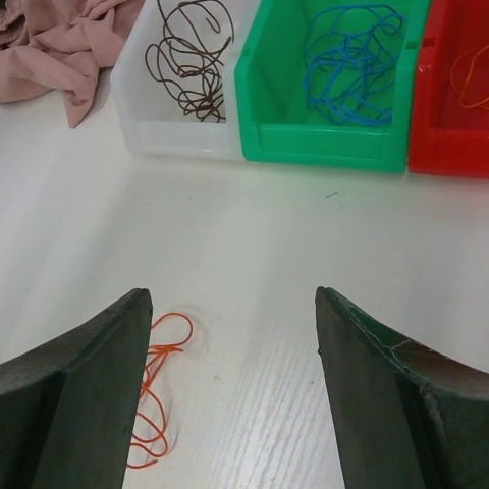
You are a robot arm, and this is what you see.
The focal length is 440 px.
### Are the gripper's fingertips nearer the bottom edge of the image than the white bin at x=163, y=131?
Yes.

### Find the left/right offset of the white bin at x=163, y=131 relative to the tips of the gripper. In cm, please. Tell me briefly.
Roughly 6.0 cm to the left.

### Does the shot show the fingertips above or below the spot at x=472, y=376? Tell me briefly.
In the shot, the fingertips are above the spot at x=472, y=376.

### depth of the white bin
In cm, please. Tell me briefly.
Roughly 37.5 cm from the viewpoint.

